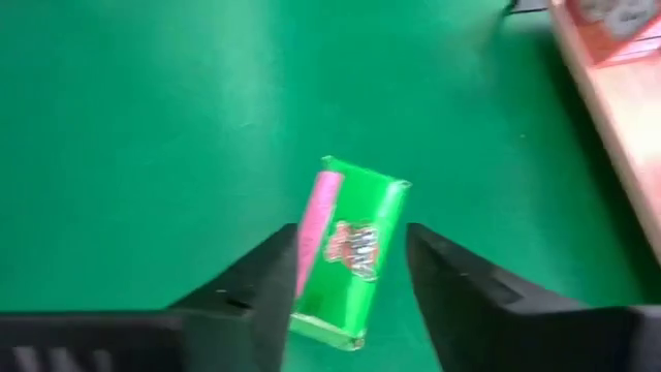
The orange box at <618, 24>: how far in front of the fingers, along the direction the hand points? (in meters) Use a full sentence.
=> Moving straight along its axis, the tool tip reaches the level of the orange box at <618, 24> after 0.175 meters.
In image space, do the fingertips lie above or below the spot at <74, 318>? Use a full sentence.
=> In the picture, the fingertips are above the spot at <74, 318>.
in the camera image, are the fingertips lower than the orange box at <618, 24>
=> Yes.
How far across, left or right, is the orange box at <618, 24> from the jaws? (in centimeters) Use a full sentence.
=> The lateral move that lines the hand up with the orange box at <618, 24> is 20.2 centimeters right.
